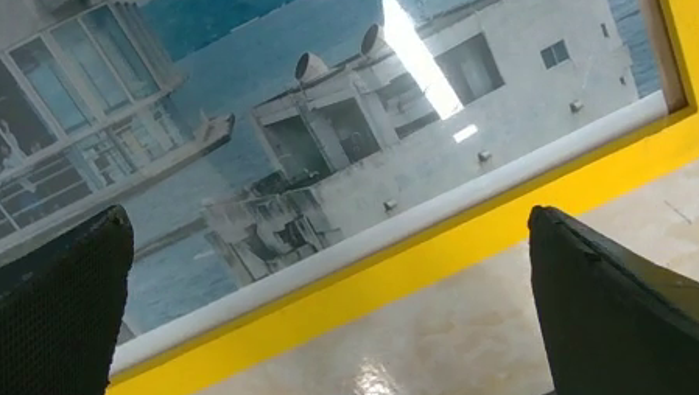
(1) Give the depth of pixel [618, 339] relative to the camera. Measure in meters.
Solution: Depth: 0.106 m.
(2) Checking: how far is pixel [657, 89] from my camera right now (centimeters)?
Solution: It's about 26.1 cm away.
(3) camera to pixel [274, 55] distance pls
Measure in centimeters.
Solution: 24.0 cm, roughly.
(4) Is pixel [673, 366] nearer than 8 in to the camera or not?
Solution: Yes
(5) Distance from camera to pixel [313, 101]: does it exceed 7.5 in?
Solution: Yes
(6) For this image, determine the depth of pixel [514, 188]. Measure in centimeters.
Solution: It's about 27.4 cm away.
